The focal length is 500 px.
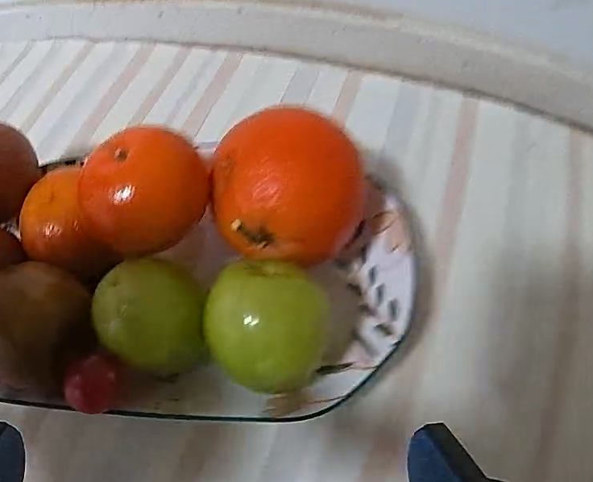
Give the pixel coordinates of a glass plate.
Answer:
(359,374)

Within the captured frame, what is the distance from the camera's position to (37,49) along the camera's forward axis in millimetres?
417

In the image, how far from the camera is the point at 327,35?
0.34m

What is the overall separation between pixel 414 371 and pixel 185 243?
0.435 ft

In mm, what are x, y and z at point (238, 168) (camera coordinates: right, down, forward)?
(-25, -32, 218)

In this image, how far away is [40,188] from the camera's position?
9.65 inches

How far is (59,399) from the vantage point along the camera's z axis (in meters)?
0.21

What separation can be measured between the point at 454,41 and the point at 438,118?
0.06m

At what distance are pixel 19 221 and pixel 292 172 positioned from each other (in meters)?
0.15

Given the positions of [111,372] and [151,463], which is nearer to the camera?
[111,372]

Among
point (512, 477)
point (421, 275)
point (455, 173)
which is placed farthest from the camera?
point (455, 173)

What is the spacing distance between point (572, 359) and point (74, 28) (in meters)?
0.47

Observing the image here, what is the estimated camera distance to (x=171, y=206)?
0.692ft

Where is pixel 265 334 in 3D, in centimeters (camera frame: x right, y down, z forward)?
(-1.2, 3.7, 19.4)

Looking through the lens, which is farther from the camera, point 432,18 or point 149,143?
point 432,18

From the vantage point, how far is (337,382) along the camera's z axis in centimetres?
22.1

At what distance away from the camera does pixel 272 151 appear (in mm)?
216

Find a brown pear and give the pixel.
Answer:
(28, 325)

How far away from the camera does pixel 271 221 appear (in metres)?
0.21
